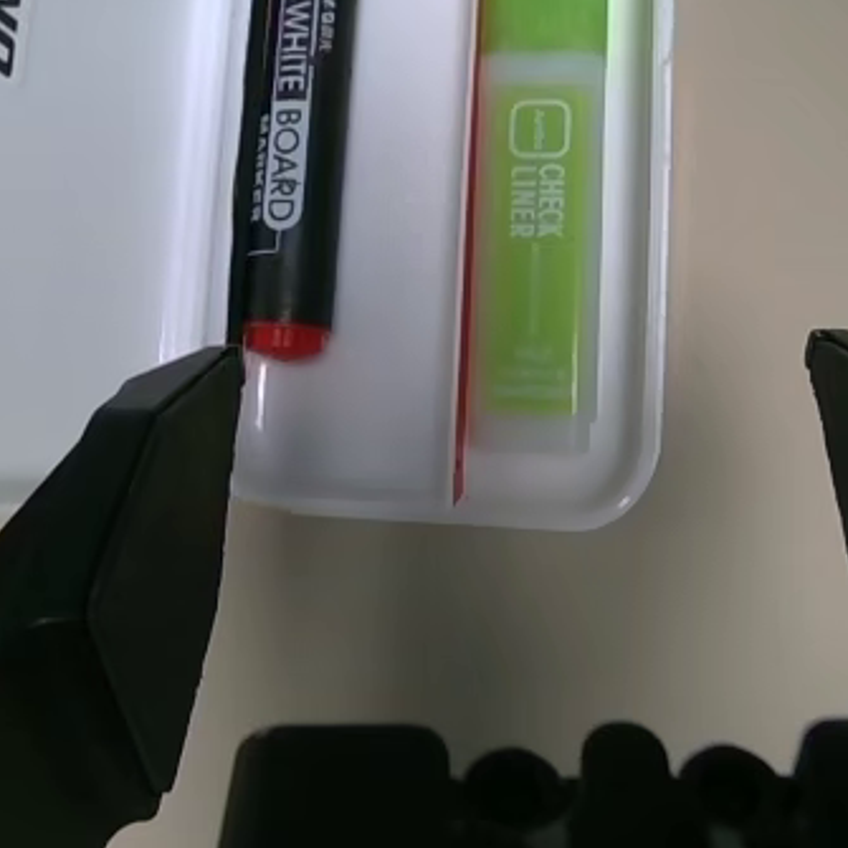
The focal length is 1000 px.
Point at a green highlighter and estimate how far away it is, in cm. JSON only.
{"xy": [542, 69], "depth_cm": 19.6}
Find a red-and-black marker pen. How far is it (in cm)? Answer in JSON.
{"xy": [294, 208], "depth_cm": 19.5}
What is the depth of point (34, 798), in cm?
7.6
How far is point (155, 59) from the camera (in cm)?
19.6
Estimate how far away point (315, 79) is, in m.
0.199
